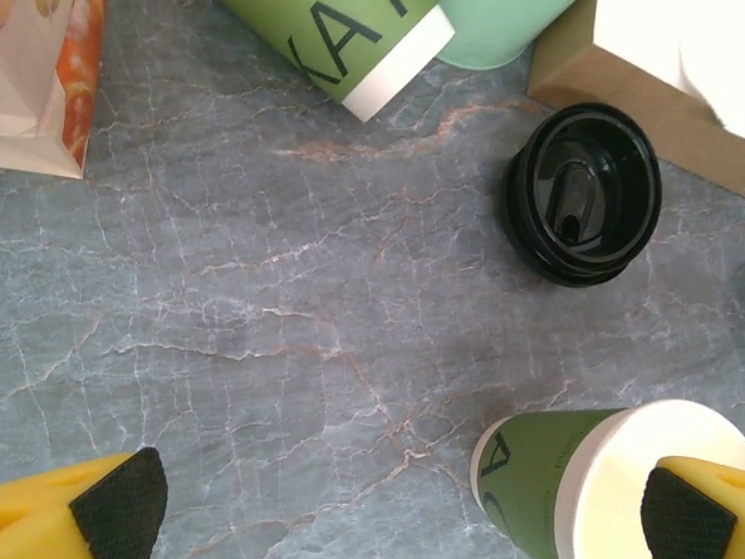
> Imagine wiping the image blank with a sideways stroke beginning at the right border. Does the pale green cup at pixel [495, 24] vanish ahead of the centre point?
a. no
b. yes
b
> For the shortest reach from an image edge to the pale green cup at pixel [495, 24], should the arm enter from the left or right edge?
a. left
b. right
b
